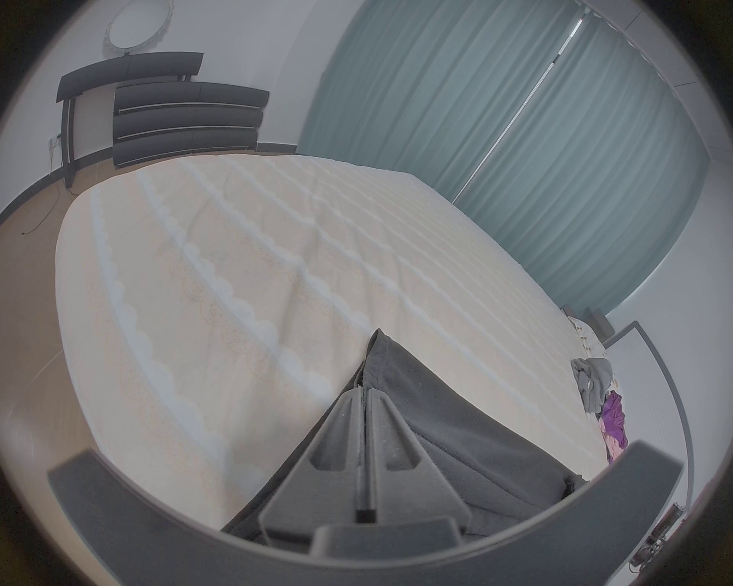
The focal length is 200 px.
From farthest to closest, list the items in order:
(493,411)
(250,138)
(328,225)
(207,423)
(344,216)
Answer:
1. (250,138)
2. (344,216)
3. (328,225)
4. (493,411)
5. (207,423)

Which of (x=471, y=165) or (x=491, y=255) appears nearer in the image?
(x=491, y=255)

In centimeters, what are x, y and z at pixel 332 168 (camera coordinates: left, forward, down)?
(9.3, 48.2, -34.1)

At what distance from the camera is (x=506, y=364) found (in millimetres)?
269

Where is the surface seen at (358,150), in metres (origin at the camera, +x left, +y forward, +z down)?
(0.069, 1.547, -1.290)

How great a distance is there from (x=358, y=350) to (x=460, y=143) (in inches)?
63.49

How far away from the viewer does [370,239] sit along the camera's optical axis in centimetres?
30.7

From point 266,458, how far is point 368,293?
0.588 ft

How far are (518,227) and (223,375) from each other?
166.9 centimetres

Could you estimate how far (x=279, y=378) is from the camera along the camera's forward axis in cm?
12.6

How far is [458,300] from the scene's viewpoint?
0.317m

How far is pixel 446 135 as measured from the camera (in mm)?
1133

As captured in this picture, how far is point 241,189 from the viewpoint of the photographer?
0.240m

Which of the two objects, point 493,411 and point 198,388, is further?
point 493,411

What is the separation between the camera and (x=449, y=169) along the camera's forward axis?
1.253 metres

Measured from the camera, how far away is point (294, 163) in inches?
15.24

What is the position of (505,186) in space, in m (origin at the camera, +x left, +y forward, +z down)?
(-0.962, 1.085, -0.735)

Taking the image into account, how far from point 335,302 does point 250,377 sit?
10.3 centimetres

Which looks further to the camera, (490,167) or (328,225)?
(490,167)

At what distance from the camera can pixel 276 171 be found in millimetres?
323

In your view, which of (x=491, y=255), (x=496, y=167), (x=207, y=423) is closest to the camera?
(x=207, y=423)

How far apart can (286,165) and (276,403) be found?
0.443 m

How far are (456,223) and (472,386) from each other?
697 millimetres
